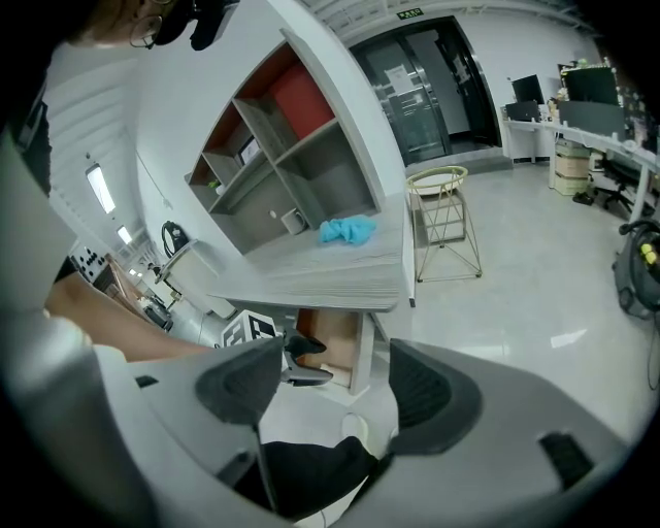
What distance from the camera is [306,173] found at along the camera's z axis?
560 millimetres

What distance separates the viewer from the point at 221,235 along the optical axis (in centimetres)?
115.0

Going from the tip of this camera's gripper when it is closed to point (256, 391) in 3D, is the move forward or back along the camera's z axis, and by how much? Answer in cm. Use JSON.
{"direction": "back", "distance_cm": 4.6}

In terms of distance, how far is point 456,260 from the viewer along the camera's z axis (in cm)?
98.5

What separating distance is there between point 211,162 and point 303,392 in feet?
4.36

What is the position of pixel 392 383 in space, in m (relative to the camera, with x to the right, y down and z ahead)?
(0.036, 0.074, 0.079)

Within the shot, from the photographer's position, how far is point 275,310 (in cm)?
100.6

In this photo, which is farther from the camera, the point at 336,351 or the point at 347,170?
the point at 347,170

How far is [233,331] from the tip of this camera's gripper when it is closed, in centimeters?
17.0

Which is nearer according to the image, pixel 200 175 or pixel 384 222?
pixel 384 222

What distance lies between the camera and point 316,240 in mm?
498

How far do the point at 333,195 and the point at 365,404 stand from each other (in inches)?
39.45

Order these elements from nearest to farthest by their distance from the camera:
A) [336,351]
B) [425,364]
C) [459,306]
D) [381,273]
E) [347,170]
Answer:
[425,364] < [381,273] < [336,351] < [347,170] < [459,306]

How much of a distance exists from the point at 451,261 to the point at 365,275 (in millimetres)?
1109

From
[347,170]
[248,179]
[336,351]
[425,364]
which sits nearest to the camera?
[425,364]

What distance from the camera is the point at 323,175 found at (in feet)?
1.80

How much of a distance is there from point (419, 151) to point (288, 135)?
9.779ft

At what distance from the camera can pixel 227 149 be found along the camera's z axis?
0.56 metres

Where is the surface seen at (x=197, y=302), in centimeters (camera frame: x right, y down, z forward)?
(-167.4, 49.7, 153.6)

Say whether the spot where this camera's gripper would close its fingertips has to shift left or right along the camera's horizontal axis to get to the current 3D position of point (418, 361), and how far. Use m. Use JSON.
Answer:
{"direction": "right", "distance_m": 0.047}

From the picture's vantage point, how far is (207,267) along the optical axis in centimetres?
124.7

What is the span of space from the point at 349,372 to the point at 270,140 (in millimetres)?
721

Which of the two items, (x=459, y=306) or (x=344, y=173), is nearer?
(x=344, y=173)

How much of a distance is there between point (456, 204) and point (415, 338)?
3.190ft

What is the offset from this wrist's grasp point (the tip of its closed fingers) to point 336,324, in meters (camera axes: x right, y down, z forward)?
(0.017, 0.111, 0.291)

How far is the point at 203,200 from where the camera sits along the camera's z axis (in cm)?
72.7

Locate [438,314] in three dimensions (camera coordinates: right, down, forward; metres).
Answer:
(0.624, 0.305, 0.795)
